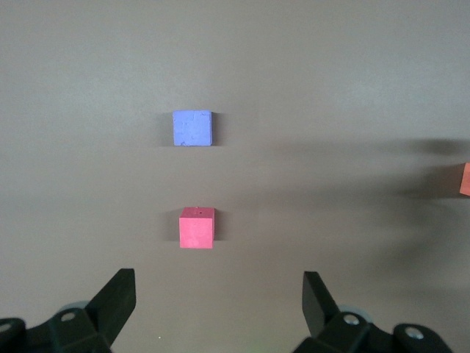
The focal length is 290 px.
Input: If you rotated this photo by 180 degrees, would the pinkish-red cube at (197, 229) be the higher of the two, compared with the purple cube at (192, 129)?
Output: yes
Input: If a gradient fades the image to black at its top edge, which of the purple cube at (192, 129) or the pinkish-red cube at (197, 229) would be dimmed more?
Output: the purple cube
